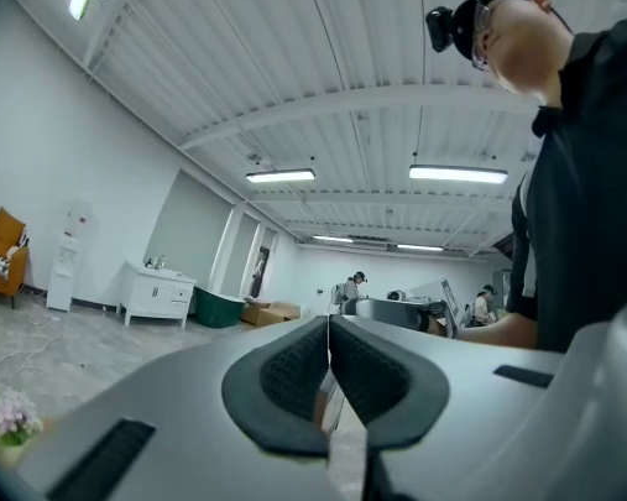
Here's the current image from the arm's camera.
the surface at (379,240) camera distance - 486 centimeters
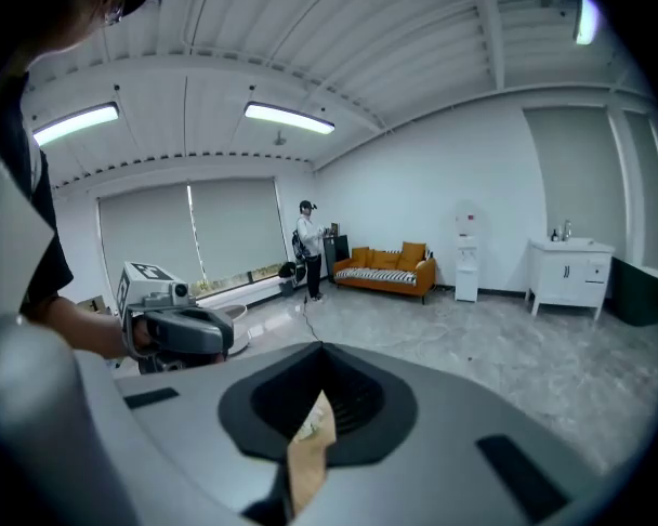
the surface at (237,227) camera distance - 285 centimeters
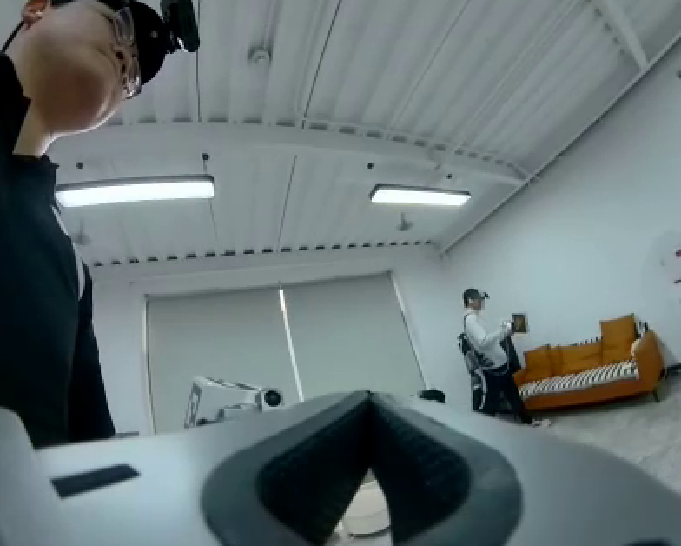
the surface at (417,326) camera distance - 372 centimeters
